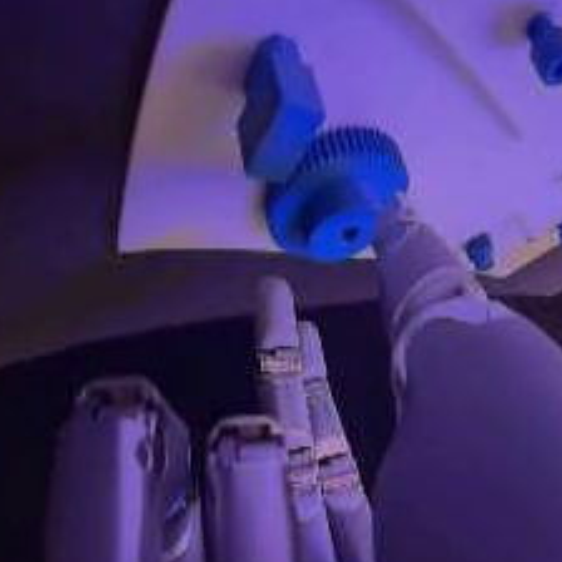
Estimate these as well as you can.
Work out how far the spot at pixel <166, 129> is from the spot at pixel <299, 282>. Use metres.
About 0.153 metres
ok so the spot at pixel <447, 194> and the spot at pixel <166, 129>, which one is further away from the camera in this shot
The spot at pixel <447, 194>
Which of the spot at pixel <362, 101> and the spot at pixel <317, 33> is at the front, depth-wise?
The spot at pixel <317, 33>
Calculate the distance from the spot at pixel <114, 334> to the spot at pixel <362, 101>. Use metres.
About 0.176 metres
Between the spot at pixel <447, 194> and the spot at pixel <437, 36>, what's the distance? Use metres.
About 0.094 metres
